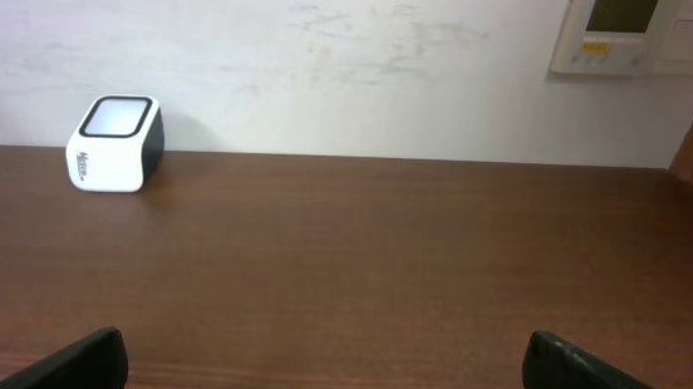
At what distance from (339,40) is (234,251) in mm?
327

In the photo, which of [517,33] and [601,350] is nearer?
[601,350]

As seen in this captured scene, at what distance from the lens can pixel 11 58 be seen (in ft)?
1.77

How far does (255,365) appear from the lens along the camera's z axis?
0.944 feet

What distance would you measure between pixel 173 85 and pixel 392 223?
0.37m

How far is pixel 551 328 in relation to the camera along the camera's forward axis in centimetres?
34.6

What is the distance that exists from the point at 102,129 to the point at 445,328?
1.485 ft

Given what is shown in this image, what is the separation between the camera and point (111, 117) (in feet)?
1.65

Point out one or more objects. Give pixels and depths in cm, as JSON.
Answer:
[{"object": "wall control panel", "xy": [629, 23], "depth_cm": 57.5}, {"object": "scanner", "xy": [116, 146], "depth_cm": 46.9}]

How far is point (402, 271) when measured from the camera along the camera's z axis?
0.40 meters

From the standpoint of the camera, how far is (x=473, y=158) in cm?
65.4

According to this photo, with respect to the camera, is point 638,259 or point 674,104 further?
point 674,104

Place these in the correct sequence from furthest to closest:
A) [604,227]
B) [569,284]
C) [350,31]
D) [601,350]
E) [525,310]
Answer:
[350,31] > [604,227] > [569,284] > [525,310] > [601,350]

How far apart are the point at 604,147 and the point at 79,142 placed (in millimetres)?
747

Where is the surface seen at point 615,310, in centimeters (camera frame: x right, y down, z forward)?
(23.9, 10.4, 37.3)

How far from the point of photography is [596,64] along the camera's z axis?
1.960 ft

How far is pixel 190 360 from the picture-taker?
28.6 centimetres

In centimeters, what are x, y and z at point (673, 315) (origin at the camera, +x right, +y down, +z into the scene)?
(29.0, 10.8, 37.4)
